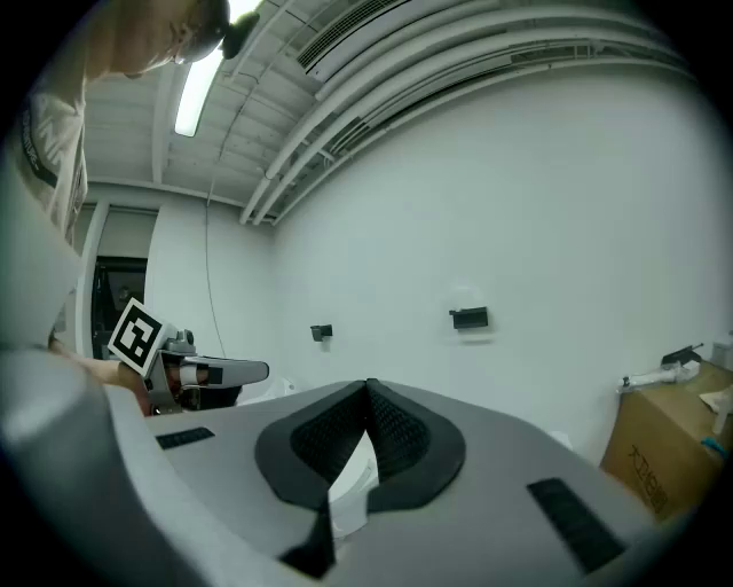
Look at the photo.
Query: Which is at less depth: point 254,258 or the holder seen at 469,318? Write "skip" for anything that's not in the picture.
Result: It looks like the holder seen at 469,318 is nearer.
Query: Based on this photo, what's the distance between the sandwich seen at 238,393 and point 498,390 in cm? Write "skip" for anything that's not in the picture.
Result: skip
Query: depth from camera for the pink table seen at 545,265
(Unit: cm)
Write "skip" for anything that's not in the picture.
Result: skip
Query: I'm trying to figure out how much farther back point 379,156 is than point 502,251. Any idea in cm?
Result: My estimate is 47.0cm.
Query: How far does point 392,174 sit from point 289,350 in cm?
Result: About 200.1cm.
